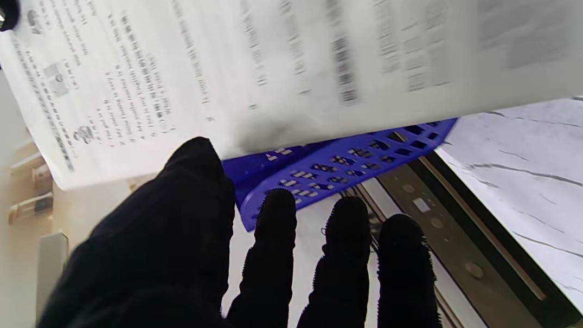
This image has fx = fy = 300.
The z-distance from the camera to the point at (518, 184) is 361 mm.
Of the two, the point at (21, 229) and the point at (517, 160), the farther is the point at (21, 229).
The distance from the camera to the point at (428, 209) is 583 mm.
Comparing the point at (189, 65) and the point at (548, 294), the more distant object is the point at (548, 294).
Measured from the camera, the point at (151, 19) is 141 mm away.
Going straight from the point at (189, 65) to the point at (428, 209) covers 551 mm.
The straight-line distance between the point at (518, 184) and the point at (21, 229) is 941 mm.
